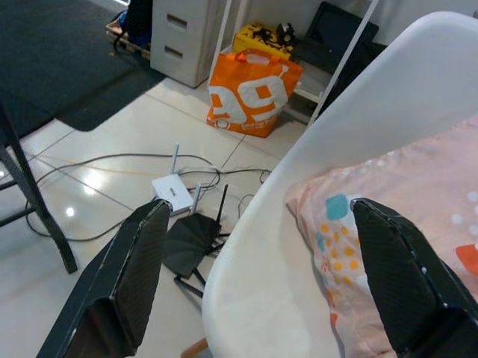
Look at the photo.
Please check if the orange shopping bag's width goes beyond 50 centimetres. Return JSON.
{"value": false}
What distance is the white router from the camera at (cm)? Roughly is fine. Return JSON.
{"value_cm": 106}
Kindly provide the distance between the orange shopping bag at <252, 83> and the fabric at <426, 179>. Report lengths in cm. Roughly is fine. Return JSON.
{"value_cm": 84}
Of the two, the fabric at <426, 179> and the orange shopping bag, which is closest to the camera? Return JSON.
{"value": "fabric"}
